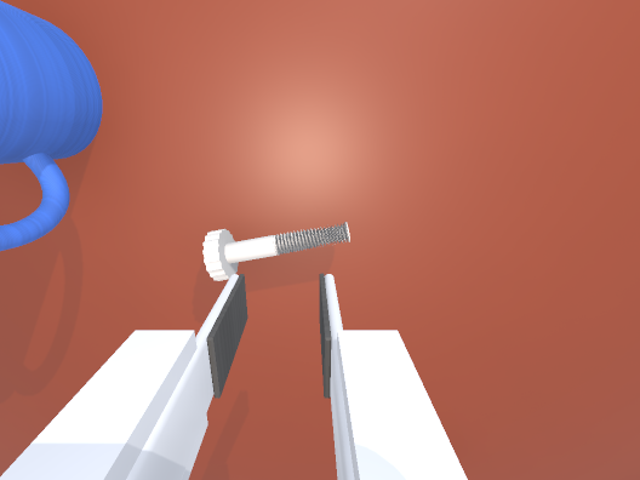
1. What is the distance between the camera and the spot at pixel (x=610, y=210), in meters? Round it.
Estimated at 0.17 m.
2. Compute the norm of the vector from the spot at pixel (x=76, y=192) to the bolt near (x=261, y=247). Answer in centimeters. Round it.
About 12 cm apart.
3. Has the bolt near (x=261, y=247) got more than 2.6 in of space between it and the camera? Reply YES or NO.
YES.
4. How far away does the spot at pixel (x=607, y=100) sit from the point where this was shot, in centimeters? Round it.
The spot at pixel (x=607, y=100) sits about 14 cm away.
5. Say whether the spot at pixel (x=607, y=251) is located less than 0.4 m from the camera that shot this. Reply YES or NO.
YES.
